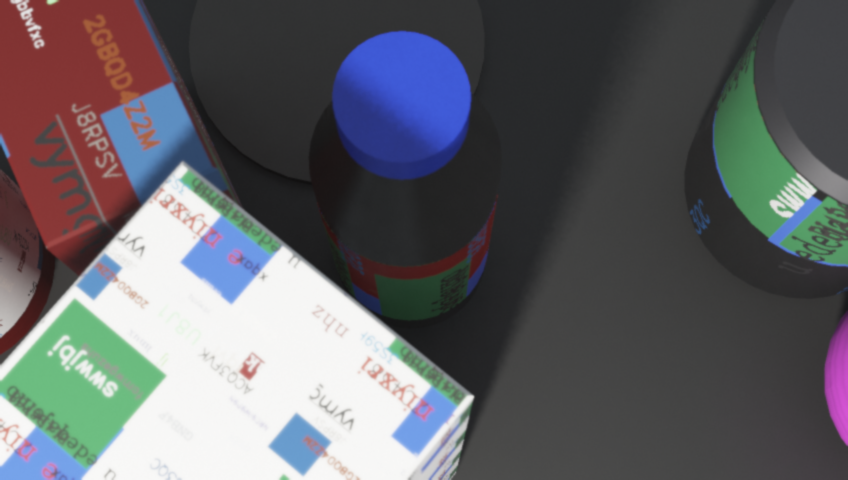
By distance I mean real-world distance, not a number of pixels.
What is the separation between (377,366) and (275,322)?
2.0cm

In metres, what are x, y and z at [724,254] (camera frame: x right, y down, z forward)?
(0.094, 0.005, 0.439)

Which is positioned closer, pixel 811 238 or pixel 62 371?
pixel 62 371

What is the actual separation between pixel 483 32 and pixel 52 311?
24.3 cm

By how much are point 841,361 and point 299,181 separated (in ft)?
0.58

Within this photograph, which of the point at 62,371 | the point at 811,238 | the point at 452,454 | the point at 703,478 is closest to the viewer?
the point at 62,371

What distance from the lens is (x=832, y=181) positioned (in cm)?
34.7

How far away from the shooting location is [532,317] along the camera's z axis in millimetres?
450

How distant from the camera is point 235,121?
0.46 metres

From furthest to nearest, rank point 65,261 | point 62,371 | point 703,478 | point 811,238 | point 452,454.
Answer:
point 703,478
point 811,238
point 452,454
point 65,261
point 62,371

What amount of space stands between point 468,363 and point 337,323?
7.66 inches

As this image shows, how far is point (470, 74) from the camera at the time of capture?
465 mm

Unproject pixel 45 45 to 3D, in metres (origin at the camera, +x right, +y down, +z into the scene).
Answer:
(-0.079, -0.041, 0.294)

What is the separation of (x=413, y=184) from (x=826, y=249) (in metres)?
0.13

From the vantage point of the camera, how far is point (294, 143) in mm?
459

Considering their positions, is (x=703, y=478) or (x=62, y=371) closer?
(x=62, y=371)

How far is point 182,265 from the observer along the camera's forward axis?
0.26 meters

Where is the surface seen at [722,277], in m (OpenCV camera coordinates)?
(0.096, 0.012, 0.452)

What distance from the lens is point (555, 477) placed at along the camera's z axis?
1.436 feet

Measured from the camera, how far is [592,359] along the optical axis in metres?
0.45

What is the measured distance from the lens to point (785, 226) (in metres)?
0.39

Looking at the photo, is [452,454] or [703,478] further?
[703,478]

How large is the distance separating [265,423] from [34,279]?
8.08 inches
